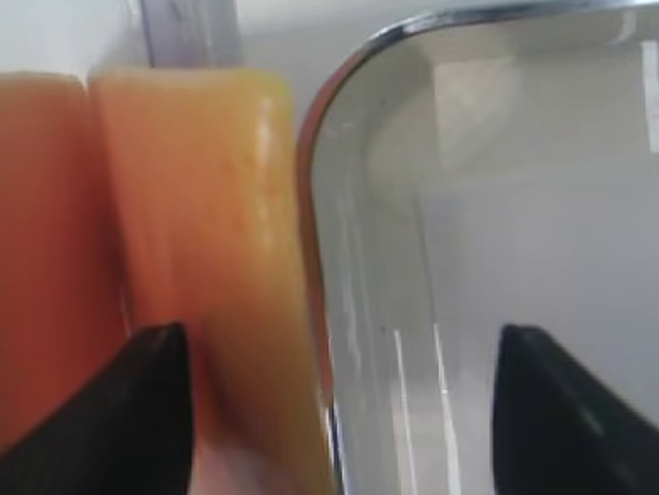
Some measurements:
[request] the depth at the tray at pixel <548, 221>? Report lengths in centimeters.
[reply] around 17.3 centimeters
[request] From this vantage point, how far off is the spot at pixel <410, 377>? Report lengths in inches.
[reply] around 7.3 inches
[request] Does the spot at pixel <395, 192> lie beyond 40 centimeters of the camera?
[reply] no
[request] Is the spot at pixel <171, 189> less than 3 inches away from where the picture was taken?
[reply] no
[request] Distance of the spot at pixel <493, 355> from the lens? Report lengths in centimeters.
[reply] around 18.3 centimeters
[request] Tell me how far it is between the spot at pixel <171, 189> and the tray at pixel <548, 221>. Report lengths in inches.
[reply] around 3.5 inches
